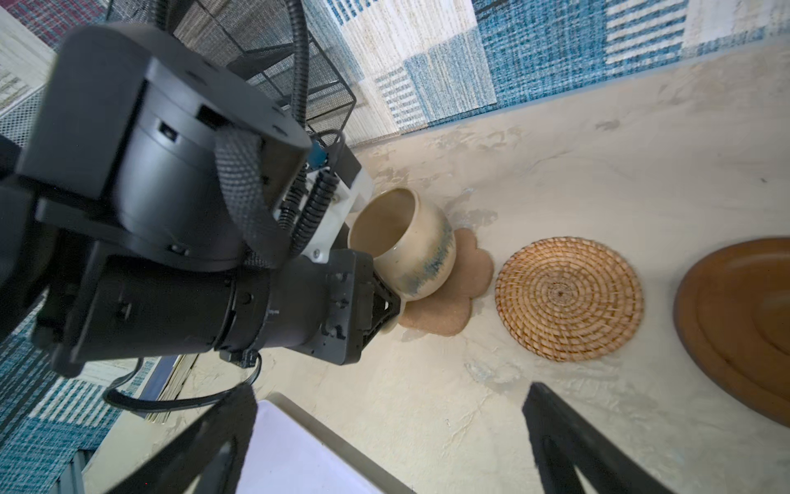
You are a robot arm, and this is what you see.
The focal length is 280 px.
Would the hand remain short of the rattan coaster seen at 568,299 following a 8.2 centimetres forward move along its axis? Return a boolean. Answer: true
remaining TCP advance to the squat beige mug seen at 406,244 in centimeters? Digits only. Answer: 14.5
How far should I advance the hand so its fingertips are level with the tan paw-shaped coaster seen at 459,294 in centimeters? Digits only. Answer: 17.0
In the photo, does the tan paw-shaped coaster seen at 459,294 appear to the left of the hand? Return a boolean. Answer: false
Relative to the gripper, how far over to the left or right is the squat beige mug seen at 406,244 in centimeters? Digits only. Use signs: + is left. Answer: -1.6
The rattan coaster seen at 568,299 right of the gripper? Return a boolean. Answer: true
